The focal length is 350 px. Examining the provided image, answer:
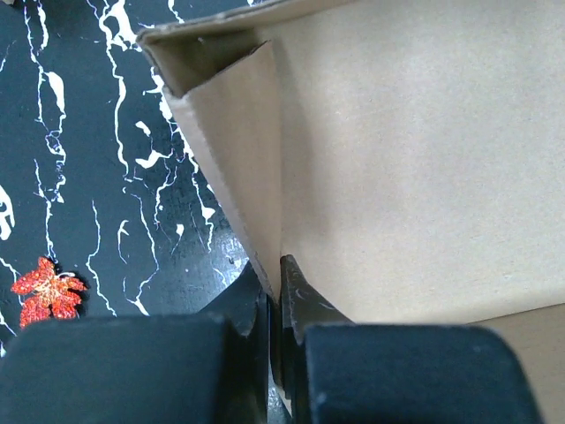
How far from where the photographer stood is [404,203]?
0.584 ft

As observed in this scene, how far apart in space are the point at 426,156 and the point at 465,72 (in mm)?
41

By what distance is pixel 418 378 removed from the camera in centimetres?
3.0

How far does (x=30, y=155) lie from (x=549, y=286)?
0.331 m

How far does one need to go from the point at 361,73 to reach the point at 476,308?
150 mm

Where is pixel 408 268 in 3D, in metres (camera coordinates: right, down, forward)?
(0.069, 0.030, 0.191)

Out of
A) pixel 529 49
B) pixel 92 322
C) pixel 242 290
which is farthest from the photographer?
pixel 529 49

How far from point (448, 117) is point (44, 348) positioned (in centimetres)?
17.8

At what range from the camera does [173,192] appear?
21.6cm

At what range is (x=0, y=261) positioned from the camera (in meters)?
0.229

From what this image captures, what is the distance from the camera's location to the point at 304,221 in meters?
0.179

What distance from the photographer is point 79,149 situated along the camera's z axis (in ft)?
0.725

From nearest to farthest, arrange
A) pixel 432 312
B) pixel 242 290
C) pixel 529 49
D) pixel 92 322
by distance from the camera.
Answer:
pixel 92 322 → pixel 242 290 → pixel 529 49 → pixel 432 312

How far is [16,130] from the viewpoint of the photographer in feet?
0.737

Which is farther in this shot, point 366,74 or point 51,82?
point 51,82

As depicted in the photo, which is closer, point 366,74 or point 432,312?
point 366,74

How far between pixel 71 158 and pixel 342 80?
0.178 metres

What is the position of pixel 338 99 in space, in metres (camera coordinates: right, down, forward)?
(0.026, -0.055, 0.163)

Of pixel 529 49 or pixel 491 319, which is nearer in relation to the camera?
pixel 529 49

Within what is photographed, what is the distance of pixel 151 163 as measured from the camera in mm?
217

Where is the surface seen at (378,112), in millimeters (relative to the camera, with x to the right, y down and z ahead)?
(45, -49, 164)

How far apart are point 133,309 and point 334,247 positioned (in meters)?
0.137

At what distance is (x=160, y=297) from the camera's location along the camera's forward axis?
0.219 metres
